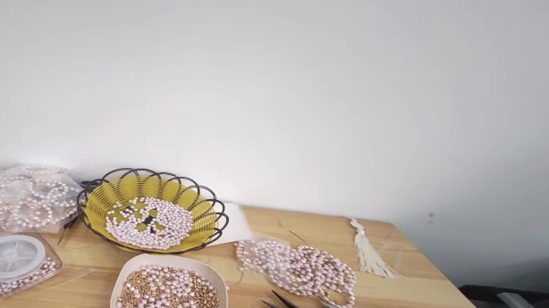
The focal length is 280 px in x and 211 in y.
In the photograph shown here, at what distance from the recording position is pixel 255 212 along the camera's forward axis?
1.753 feet

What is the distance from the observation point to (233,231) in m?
0.452

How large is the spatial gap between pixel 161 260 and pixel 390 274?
0.357m

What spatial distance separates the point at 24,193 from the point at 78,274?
0.181 meters

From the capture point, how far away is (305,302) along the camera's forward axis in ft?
1.239

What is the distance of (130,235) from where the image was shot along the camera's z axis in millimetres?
334

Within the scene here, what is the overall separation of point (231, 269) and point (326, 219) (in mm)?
270

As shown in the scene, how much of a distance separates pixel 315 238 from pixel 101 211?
36.7 centimetres

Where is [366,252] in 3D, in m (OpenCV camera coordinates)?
(0.143, 0.219, 0.543)

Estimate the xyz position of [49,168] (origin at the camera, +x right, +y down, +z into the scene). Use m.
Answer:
(-0.357, 0.020, 0.373)

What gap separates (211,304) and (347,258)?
267 millimetres

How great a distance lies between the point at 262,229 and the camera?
501mm

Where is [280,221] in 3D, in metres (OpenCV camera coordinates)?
(0.014, 0.160, 0.542)

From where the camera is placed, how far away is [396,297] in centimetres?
46.5

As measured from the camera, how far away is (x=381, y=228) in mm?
633

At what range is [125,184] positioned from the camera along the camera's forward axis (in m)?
0.412

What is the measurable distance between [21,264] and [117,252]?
0.420 ft

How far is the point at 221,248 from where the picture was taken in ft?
1.353
